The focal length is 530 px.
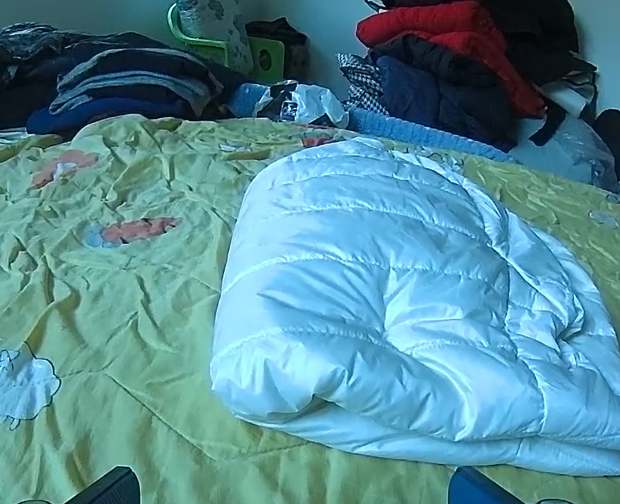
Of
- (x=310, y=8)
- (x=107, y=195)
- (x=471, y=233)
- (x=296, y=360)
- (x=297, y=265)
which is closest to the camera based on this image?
(x=296, y=360)

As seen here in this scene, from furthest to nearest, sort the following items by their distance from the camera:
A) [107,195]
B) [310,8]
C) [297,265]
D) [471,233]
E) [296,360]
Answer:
[310,8]
[107,195]
[471,233]
[297,265]
[296,360]

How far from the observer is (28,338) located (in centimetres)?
32.5

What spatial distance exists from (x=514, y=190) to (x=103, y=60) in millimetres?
701

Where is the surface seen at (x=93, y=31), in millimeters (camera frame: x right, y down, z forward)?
(-951, -1038, 2133)

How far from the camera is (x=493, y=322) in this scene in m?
0.304

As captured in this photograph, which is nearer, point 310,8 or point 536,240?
point 536,240

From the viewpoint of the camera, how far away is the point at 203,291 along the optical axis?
15.79 inches

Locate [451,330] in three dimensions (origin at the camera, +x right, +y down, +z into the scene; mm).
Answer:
(80, 42, 289)

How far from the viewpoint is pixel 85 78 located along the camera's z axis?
0.824 meters

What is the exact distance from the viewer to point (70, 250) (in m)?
0.444

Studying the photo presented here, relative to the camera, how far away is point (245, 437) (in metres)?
0.279

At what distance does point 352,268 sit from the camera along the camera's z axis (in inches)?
12.01

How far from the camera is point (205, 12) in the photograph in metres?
2.159

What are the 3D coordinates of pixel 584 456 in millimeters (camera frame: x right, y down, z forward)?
(168, 116, 274)

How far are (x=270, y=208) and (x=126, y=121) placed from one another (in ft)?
1.466

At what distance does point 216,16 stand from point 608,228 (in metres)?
1.988

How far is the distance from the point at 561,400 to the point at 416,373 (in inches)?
3.31

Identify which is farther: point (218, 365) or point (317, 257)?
point (317, 257)

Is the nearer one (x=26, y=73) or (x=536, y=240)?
(x=536, y=240)

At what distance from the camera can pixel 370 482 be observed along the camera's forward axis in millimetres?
264

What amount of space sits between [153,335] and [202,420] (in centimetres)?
8.6

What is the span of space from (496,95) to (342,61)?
566mm
